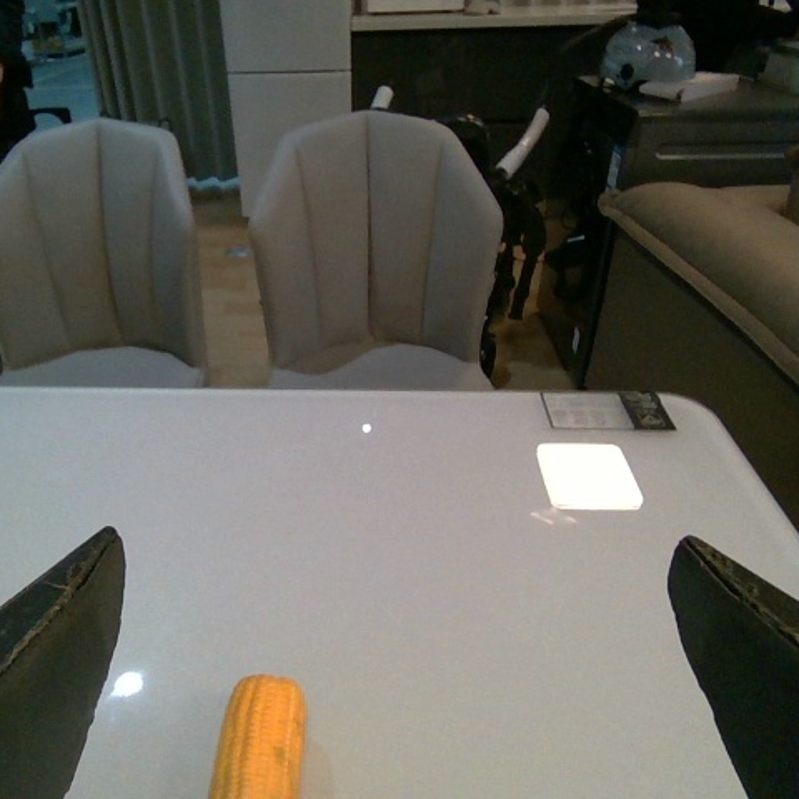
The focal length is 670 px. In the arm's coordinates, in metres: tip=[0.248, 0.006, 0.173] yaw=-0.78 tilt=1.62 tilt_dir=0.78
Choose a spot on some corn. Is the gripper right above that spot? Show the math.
Corn: at (260, 739)
Spot straight below the gripper: below the picture
Gap right in the picture ≈ -0.060 m
Gap up in the picture ≈ 0.160 m
Picture right, in the arm's axes = (cos(yaw), sin(yaw)) = (cos(-0.78), sin(-0.78)) = (0.711, -0.703)
Picture up, in the arm's axes = (-sin(yaw), cos(yaw)) = (0.703, 0.711)
Move = gap right * picture right + gap up * picture up = -0.060 * (0.711, -0.703) + 0.160 * (0.703, 0.711) = (0.070, 0.156) m
Target = tip + move = (0.248, 0.006) + (0.070, 0.156) = (0.318, 0.162) m
Distance to move = sqrt(0.070^2 + 0.156^2) = 0.171 m
Lined up (within 0.02 m)? 0.171 >= 0.02, so no
